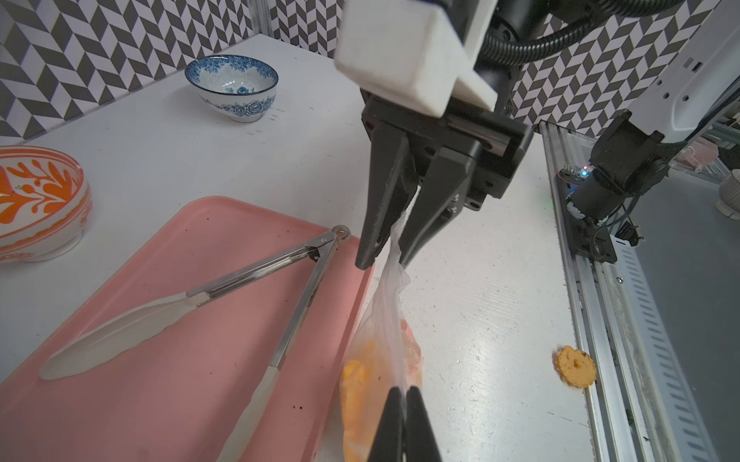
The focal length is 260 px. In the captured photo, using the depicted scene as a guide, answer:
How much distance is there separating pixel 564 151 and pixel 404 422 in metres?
0.64

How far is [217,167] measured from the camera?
0.33 meters

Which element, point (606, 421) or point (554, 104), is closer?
point (606, 421)

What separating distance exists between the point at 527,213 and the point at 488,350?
236 millimetres

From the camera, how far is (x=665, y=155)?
0.31 meters

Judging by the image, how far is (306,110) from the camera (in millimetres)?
443

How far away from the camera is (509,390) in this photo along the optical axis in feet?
0.83

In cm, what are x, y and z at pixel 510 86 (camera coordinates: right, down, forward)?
(6.8, -8.7, 14.9)

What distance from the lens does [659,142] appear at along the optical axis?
304 millimetres

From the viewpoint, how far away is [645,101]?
0.31 m

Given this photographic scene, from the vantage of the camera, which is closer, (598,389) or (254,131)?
(598,389)

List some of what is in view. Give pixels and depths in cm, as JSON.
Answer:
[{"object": "pink tray", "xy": [159, 360], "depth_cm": 20.5}]

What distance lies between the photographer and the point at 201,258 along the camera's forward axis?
0.845 ft

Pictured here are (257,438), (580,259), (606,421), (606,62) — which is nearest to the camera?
(257,438)

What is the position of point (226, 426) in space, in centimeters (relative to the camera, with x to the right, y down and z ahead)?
(-12.3, 12.4, 19.2)

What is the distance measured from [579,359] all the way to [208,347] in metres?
0.36

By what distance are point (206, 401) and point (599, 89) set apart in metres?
0.84

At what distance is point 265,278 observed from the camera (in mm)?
260
